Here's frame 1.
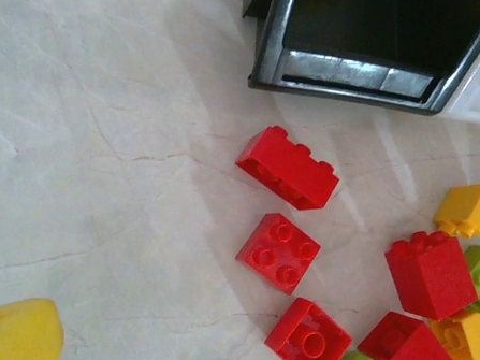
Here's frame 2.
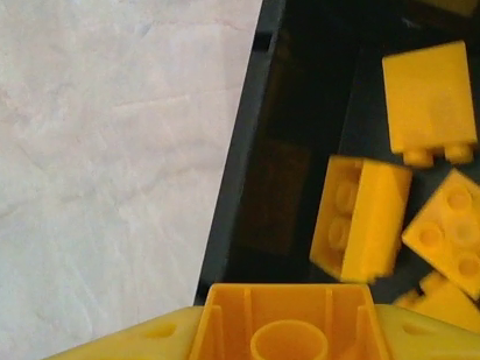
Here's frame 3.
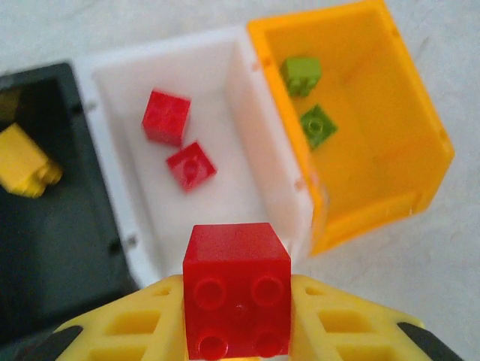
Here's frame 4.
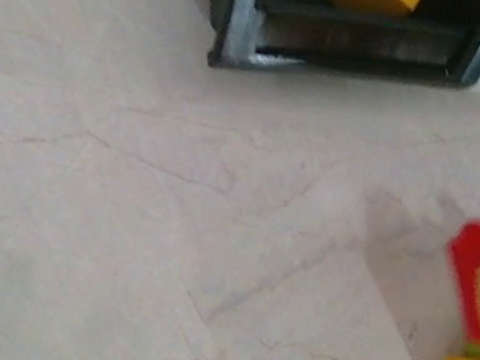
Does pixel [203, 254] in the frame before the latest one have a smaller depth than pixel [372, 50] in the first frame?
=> Yes
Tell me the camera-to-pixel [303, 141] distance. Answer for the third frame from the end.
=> 18.7 centimetres
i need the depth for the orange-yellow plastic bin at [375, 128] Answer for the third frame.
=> 27.6 centimetres
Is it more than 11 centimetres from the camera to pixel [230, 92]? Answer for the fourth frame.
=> Yes
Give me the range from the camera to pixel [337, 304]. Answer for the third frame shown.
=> 7.1 centimetres
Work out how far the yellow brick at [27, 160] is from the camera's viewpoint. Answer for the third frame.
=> 21.3 centimetres
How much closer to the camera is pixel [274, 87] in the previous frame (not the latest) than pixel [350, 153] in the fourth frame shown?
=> 7.7 centimetres
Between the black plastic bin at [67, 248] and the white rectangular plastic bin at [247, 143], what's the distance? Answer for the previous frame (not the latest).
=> 17.3 centimetres
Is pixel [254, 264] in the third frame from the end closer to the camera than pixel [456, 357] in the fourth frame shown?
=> Yes
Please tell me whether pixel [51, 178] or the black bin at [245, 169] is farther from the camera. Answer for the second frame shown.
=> Pixel [51, 178]
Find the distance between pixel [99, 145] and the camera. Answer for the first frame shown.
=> 22.2 centimetres
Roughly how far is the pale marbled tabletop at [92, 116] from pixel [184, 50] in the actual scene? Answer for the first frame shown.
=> 6.3 centimetres
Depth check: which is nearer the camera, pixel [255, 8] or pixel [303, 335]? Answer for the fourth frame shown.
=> Pixel [255, 8]
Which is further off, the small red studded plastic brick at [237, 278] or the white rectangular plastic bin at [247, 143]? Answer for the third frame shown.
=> The white rectangular plastic bin
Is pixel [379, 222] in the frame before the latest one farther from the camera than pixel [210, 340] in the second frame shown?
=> Yes
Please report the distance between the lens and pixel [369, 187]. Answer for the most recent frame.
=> 28.2 centimetres
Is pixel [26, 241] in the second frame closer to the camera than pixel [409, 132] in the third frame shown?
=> No
